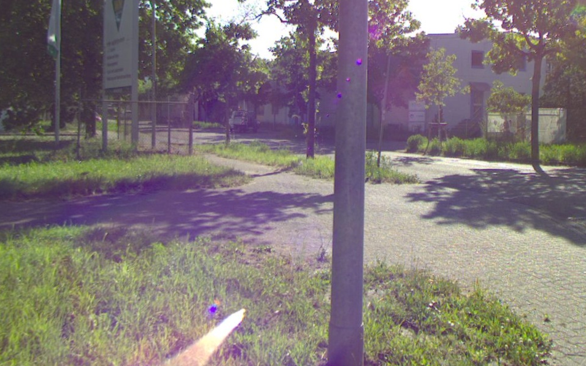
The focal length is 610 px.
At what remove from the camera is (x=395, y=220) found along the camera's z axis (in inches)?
336

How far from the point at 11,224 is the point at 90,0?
15.5m

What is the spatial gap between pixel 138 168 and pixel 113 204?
11.6ft

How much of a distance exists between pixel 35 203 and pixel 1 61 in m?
13.3

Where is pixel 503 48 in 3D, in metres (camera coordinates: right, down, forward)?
(8.48, -5.20, 23.89)

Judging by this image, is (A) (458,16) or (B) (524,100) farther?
(B) (524,100)

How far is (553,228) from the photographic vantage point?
843 cm

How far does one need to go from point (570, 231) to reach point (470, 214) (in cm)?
150

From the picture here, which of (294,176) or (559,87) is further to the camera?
(559,87)

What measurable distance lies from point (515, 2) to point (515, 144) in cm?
564

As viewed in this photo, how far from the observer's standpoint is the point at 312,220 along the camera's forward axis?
821 cm

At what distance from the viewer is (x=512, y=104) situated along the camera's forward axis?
89.3 feet

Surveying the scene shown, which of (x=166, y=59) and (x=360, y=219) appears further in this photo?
(x=166, y=59)

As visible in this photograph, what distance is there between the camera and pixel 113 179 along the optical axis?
33.0ft

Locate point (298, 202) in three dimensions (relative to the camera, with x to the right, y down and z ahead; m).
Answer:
(0.10, 0.29, 9.99)

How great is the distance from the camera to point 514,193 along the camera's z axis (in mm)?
12286

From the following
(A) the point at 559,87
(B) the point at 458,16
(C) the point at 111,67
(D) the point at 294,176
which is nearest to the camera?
(D) the point at 294,176

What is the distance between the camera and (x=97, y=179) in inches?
392

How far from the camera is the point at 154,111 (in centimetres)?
2132

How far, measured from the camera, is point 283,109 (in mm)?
63724

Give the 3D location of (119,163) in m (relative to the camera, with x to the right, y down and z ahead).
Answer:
(-3.59, -0.40, 12.80)

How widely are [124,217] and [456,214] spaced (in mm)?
4911

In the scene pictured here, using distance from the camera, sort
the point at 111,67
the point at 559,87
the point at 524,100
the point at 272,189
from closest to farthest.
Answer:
1. the point at 272,189
2. the point at 111,67
3. the point at 524,100
4. the point at 559,87
